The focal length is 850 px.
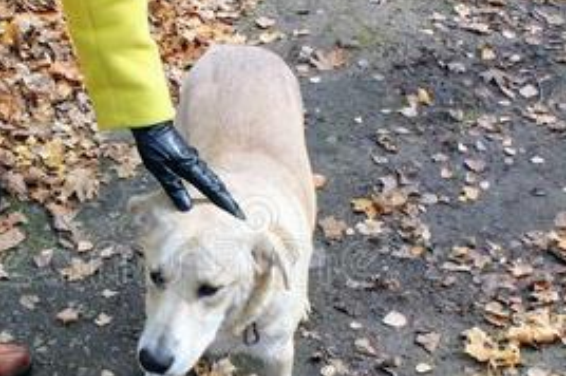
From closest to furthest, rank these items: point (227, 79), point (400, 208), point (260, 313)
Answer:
point (260, 313) < point (227, 79) < point (400, 208)

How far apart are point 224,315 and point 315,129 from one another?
9.44ft

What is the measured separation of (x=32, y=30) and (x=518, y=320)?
3.99 metres

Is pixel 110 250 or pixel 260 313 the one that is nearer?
pixel 260 313

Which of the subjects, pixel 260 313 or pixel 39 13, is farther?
pixel 39 13

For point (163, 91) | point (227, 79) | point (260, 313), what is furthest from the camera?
point (227, 79)

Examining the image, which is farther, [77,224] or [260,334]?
[77,224]

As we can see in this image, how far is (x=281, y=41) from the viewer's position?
23.3 ft

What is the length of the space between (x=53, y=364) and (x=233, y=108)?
1.66 m

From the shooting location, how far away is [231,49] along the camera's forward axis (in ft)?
16.4

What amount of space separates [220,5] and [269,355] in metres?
4.30

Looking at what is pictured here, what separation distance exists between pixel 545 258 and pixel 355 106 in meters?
1.86

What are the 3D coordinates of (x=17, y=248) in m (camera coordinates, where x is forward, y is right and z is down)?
(4.94, -1.58, 0.36)

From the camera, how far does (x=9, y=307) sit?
4.59 meters

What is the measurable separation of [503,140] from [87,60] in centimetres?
413

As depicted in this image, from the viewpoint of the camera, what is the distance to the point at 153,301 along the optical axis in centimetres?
348

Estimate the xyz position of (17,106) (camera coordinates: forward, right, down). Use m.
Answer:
(5.81, -1.85, -0.57)

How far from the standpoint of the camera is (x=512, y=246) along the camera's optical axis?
535 cm

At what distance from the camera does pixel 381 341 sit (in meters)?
4.71

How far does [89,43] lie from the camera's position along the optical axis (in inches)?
106

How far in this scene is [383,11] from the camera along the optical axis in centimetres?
752

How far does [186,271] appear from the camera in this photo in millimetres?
3295

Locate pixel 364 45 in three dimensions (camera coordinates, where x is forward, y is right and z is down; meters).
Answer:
(7.09, 0.64, -1.14)
